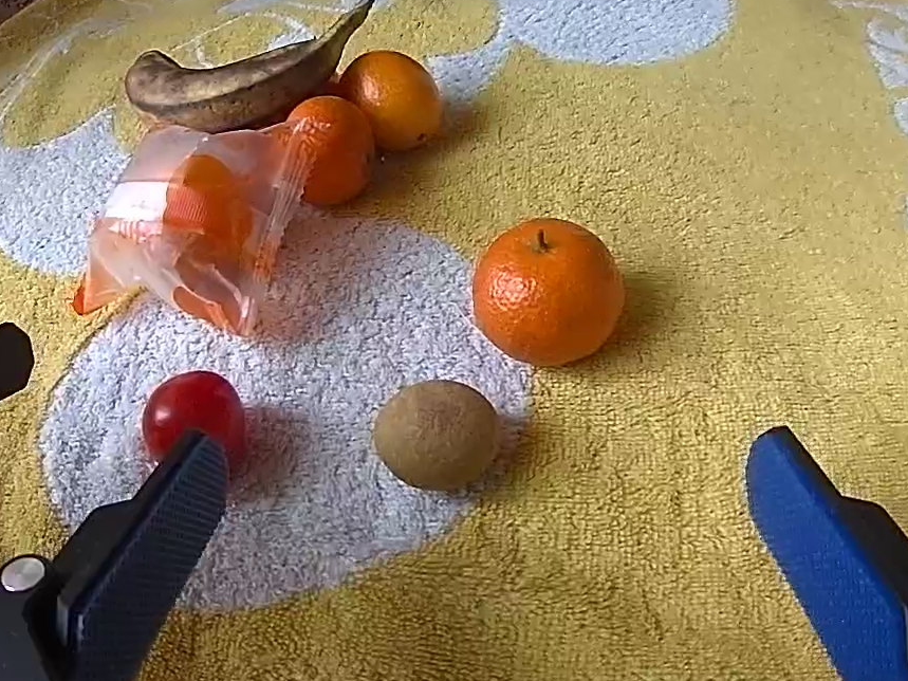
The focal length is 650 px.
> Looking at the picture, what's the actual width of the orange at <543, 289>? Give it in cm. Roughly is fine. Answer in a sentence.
The orange at <543, 289> has a width of 4 cm.
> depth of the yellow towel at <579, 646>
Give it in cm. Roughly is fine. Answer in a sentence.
From the look of it, the yellow towel at <579, 646> is 12 cm from the camera.
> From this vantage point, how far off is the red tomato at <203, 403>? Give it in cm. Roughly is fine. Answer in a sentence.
Along the camera's viewing axis, the red tomato at <203, 403> is 15 cm out.
